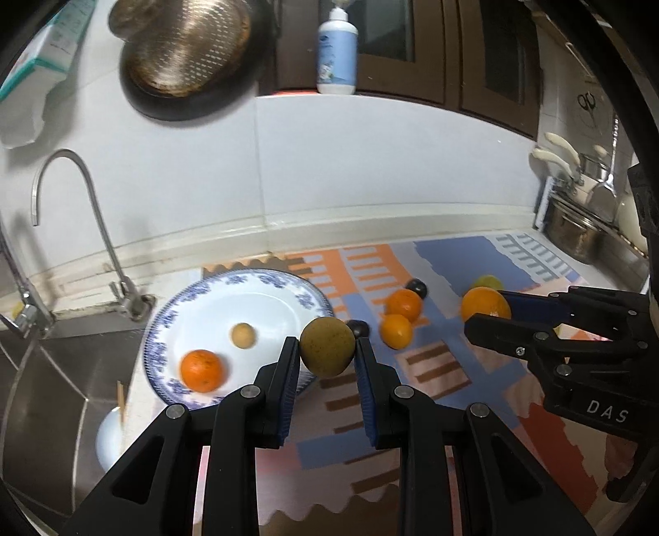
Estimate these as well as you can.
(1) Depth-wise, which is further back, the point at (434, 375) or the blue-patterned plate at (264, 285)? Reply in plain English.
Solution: The blue-patterned plate at (264, 285) is more distant.
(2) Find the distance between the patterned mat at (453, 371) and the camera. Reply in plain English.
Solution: Roughly 8.5 inches from the viewpoint.
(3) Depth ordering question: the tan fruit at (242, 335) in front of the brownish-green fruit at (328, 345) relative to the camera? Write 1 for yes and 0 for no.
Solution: 0
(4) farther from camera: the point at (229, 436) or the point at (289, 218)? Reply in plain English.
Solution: The point at (289, 218) sits farther back.
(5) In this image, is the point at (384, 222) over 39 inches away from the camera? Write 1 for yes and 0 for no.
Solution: 0
